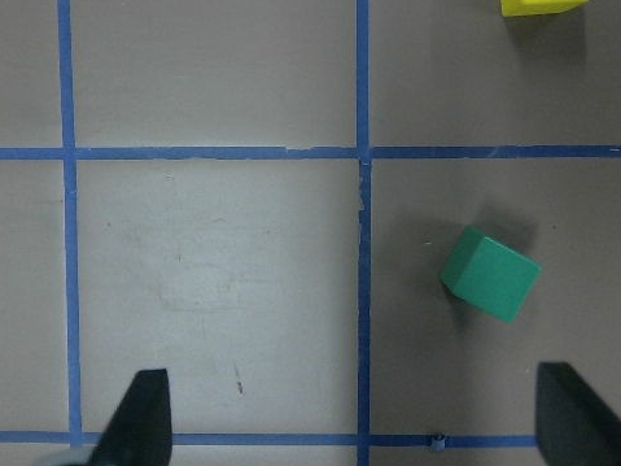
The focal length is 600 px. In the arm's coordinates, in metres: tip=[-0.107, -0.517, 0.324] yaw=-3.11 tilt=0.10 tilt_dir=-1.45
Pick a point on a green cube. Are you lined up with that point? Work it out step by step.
Green cube: pixel (486, 274)
Going straight down, the gripper lands at: (324, 228)
Gap right in the image ~ 0.116 m
Gap up in the image ~ -0.029 m
Image right, in the arm's axes = (cos(yaw), sin(yaw)) = (cos(-3.11), sin(-3.11)) = (-1.000, -0.032)
Image up, in the arm's axes = (-sin(yaw), cos(yaw)) = (0.032, -1.000)
Move = gap right * image right + gap up * image up = 0.116 * (-1.000, -0.032) + (-0.029) * (0.032, -1.000) = (-0.117, 0.025) m
New position = tip + move = (-0.107, -0.517) + (-0.117, 0.025) = (-0.224, -0.492) m
Length of the move = sqrt((-0.117)**2 + 0.025**2) = 0.120 m
Lined up (within 0.02 m)? 0.120 >= 0.02, so no
